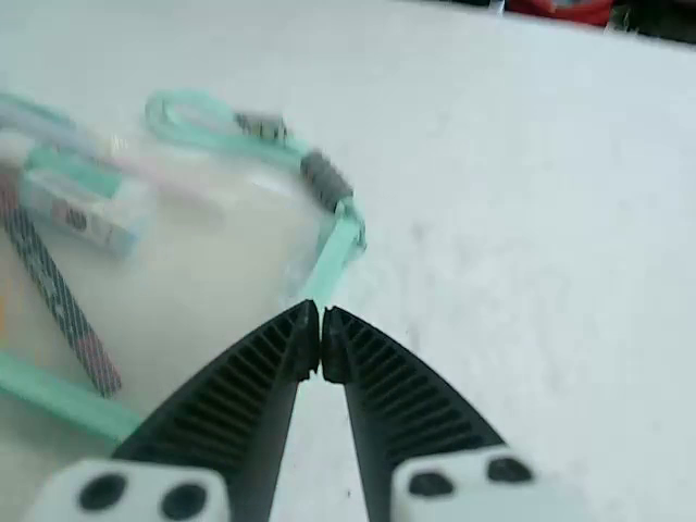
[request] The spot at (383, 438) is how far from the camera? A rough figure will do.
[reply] 9 centimeters.
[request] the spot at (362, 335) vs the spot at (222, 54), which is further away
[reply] The spot at (222, 54).
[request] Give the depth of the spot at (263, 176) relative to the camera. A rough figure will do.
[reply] 31 centimeters.
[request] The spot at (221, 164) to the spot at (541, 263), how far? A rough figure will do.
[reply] 21 centimeters.
